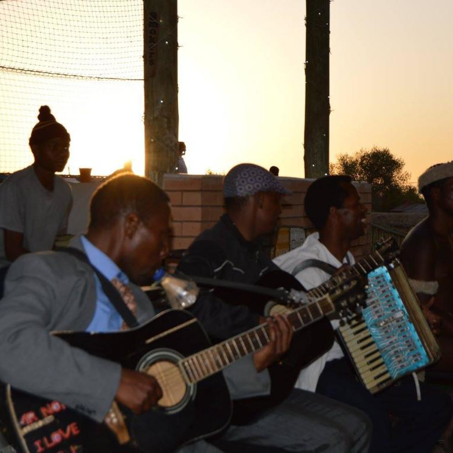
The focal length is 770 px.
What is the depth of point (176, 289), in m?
3.004
